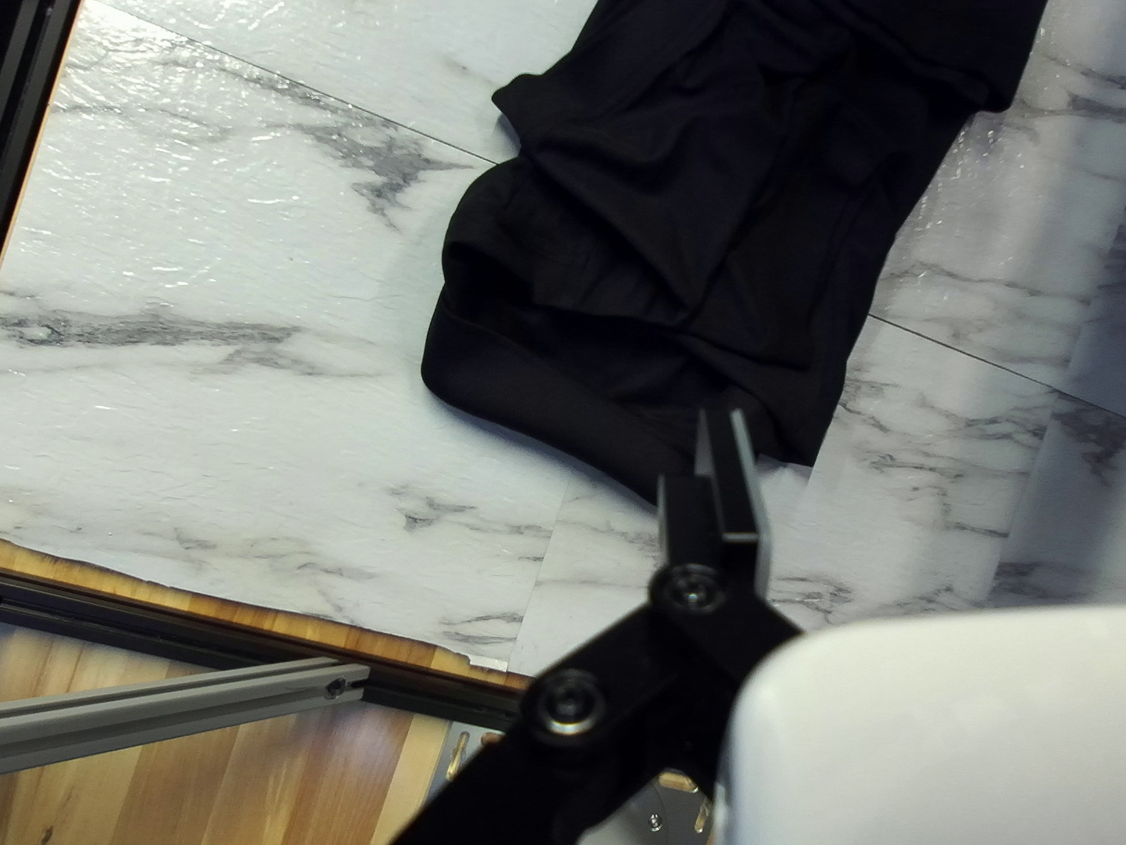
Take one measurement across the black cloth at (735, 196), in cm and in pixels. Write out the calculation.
True size ~ 24.3 cm
Edge pixels: (505, 87), (881, 266)
Apparent size = sqrt((881 - 505)**2 + (266 - 87)**2) = 416 px
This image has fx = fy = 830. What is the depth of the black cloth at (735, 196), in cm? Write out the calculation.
Distance from the camera = focal length * true size / apparent size = 830 * 24.3 / 416 = 48.5 cm
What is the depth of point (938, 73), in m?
0.496
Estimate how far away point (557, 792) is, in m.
0.088
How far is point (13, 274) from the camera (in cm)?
40.2
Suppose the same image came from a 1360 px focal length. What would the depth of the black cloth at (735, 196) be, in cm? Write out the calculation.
Distance from the camera = focal length * true size / apparent size = 1360 * 24.3 / 416 = 79.4 cm
